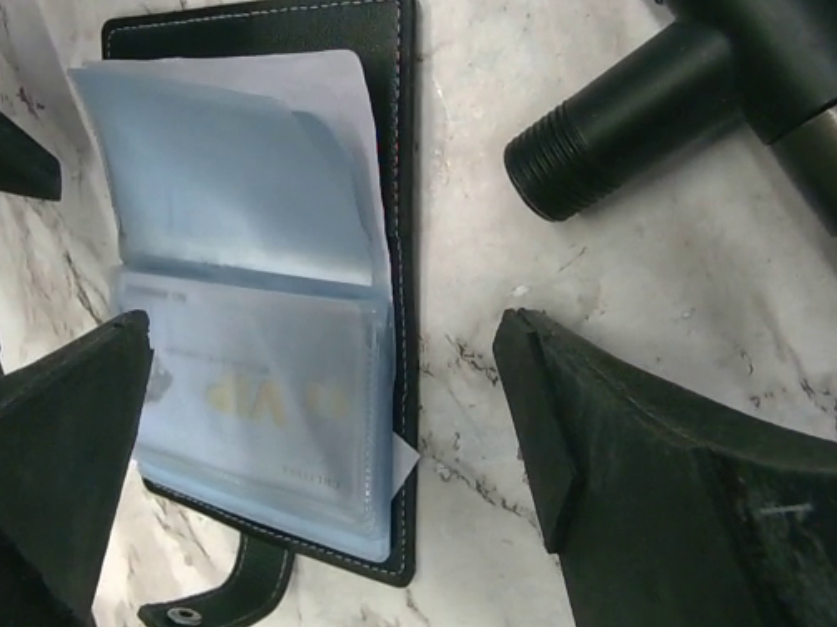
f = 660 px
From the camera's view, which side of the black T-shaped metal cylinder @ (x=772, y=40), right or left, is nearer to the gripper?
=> left
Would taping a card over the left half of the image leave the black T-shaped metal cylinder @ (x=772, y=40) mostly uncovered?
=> yes
